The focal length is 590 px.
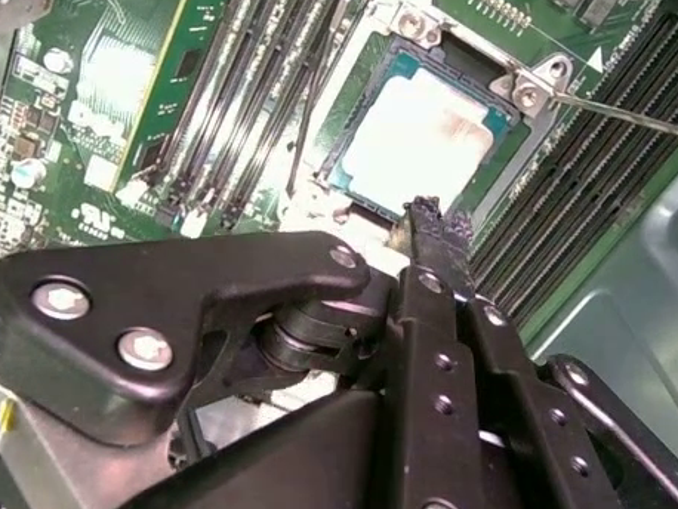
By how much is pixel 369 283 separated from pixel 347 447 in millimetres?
49

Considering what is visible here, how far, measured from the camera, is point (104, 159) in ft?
0.737

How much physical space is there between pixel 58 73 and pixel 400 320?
0.169 m

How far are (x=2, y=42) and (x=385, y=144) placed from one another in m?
0.130

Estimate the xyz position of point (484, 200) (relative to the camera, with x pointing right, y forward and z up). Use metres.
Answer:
(0.055, 0.221, 0.020)

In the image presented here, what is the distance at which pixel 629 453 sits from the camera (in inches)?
3.87

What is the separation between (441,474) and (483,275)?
0.176 metres

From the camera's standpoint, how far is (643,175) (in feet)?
0.687

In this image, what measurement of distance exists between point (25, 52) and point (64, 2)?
0.076 ft

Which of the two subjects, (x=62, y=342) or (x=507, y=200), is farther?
(x=507, y=200)

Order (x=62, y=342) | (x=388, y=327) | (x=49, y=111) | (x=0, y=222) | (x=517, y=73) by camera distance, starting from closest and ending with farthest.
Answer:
(x=62, y=342) → (x=388, y=327) → (x=517, y=73) → (x=49, y=111) → (x=0, y=222)

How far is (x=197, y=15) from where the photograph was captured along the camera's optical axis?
177 millimetres

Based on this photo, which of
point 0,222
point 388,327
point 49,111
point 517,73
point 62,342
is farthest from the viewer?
point 0,222

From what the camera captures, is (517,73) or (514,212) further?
(514,212)

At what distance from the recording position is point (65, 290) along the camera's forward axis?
2.91 inches

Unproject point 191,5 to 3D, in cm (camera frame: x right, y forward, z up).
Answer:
(-4.1, 16.9, 6.9)

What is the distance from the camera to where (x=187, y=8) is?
169 millimetres

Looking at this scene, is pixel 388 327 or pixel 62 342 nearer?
pixel 62 342

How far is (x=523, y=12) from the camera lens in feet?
0.624

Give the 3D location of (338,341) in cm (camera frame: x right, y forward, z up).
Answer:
(0.0, 11.2, -1.7)

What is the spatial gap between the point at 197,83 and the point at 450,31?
85 mm

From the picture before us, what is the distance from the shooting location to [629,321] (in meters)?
0.204

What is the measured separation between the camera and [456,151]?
206mm
